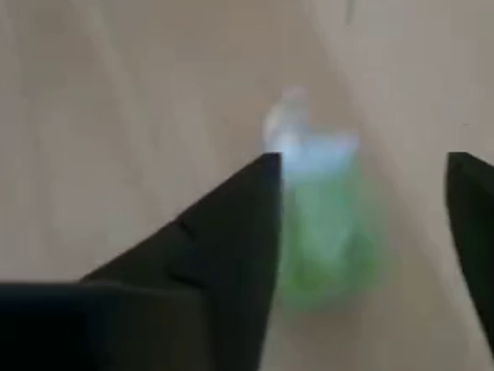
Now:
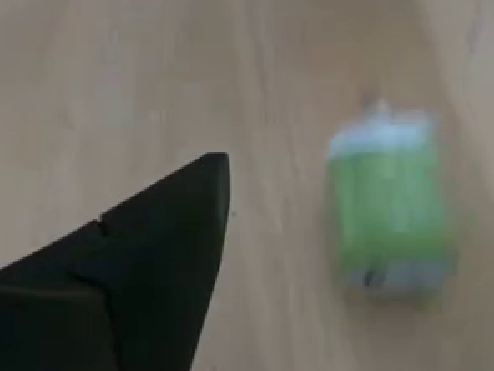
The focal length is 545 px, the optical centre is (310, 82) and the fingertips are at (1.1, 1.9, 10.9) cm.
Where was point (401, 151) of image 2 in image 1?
[330, 178]
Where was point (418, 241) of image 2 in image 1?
[349, 262]
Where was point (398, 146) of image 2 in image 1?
[326, 173]
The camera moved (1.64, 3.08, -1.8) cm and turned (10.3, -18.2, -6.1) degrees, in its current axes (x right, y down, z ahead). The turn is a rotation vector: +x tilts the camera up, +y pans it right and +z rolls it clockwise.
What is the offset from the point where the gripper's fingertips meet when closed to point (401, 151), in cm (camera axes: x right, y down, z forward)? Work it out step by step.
Match in image 1: (330, 178)
Lens distortion: small
With the camera's turn undone = (330, 178) rotated by (-10.3, 18.2, 6.1) degrees = (500, 306)
Shift in y = 306 − 151 = 155 px
Pixels from centre = 306 − 82 = 224 px
Depth = (focal length × move down − pixels from centre × move ahead) / shift = (545 × 3.08 − 224 × (-1.8)) / 155 = (1678.6 − (-403.2)) / 155 = 2081.8 / 155 = 13.4 cm
Right of the camera = (x − centre x) × depth / focal length = (401 − 310) × 13.4 / 545 = 2.2 cm
Down from the camera = (y − centre y) × depth / focal length = (151 − 82) × 13.4 / 545 = 1.7 cm
From the fingertips = (right, down, depth) − fingertips = (2.2, 1.7, 13.4) − (1.1, 1.9, 10.9) = (1.1, -0.2, 2.5) cm
Between the fingers? no
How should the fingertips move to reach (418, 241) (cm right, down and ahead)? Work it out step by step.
Match in image 1: (349, 262)
Lens distortion: small
With the camera's turn undone = (349, 262) rotated by (-10.3, 18.2, 6.1) degrees = (516, 412)
Shift in y = 412 − 241 = 171 px
Pixels from centre = 412 − 82 = 330 px
Depth = (focal length × move down − pixels from centre × move ahead) / shift = (545 × 3.08 − 330 × (-1.8)) / 171 = (1678.6 − (-594)) / 171 = 2272.6 / 171 = 13.3 cm
Right of the camera = (x − centre x) × depth / focal length = (418 − 310) × 13.3 / 545 = 2.6 cm
Down from the camera = (y − centre y) × depth / focal length = (241 − 82) × 13.3 / 545 = 3.9 cm
From the fingertips = (right, down, depth) − fingertips = (2.6, 3.9, 13.3) − (1.1, 1.9, 10.9) = (1.5, 2.0, 2.4) cm
Between the fingers? no
